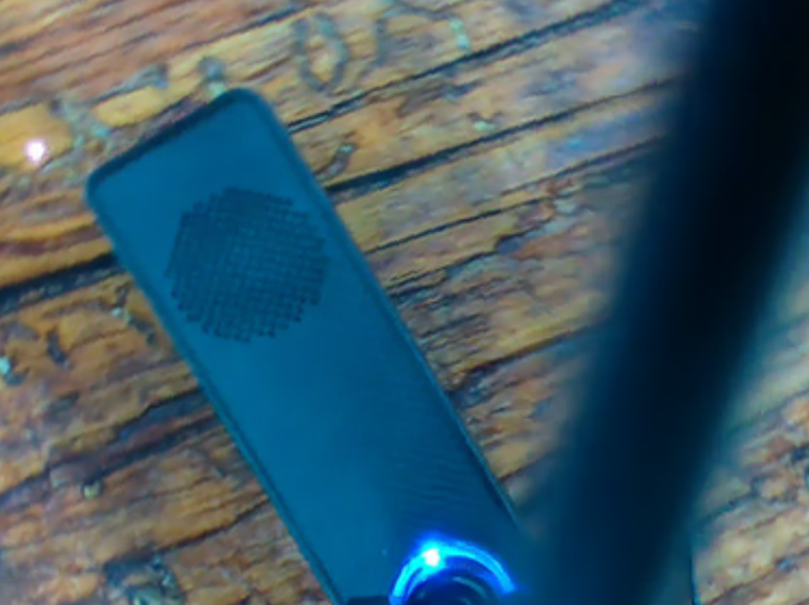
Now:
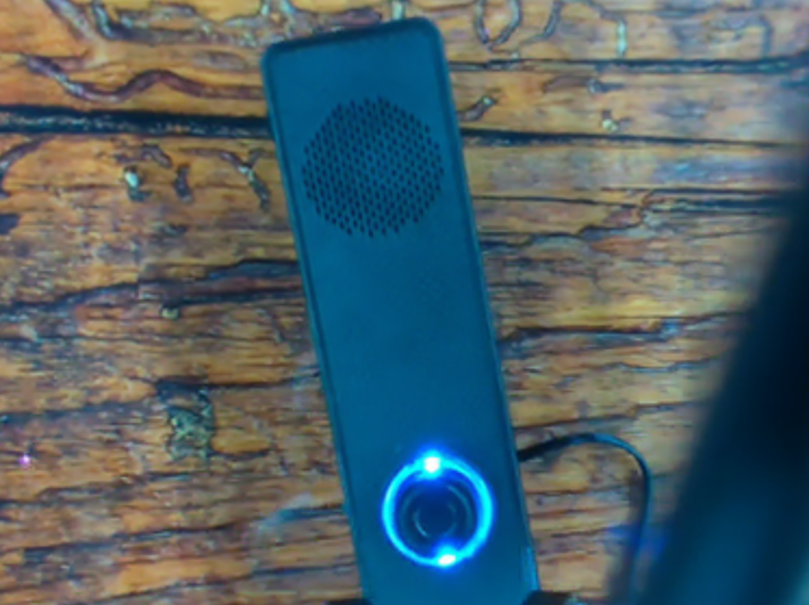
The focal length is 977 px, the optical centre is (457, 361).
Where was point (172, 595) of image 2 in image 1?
out of view
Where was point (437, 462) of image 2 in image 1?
[435, 554]
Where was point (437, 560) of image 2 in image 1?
out of view
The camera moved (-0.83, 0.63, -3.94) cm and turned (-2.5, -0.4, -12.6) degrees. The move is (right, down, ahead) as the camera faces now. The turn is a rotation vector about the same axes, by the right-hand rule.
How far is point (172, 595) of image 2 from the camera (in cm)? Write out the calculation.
Match in image 1: out of view, so can't triangulate
Depth by eye ≈ 36.8 cm
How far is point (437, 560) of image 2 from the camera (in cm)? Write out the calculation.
Match in image 1: out of view, so can't triangulate
Depth by eye ≈ 32.0 cm
